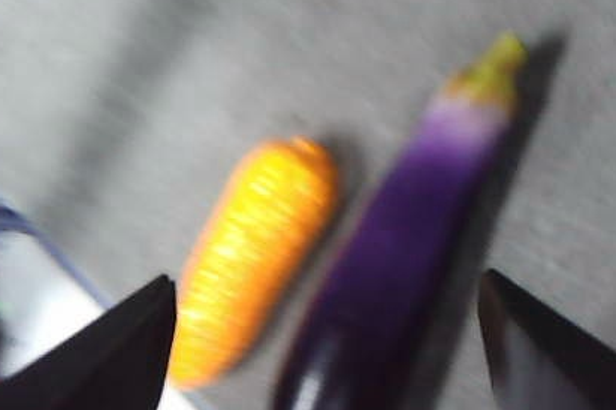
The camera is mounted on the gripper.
Prompt: How far forward, along the gripper's axis, is the corn from the tips of the jaws?
Response: 17.0 cm in the pointing direction.

Prompt: Quick one: lateral offset from the jaws to the corn?
Response: About 3.7 cm left, I think.

Prompt: How far left or right should I steer the arm to line up with the eggplant?
Response: 2.6 cm right to line up with the eggplant.

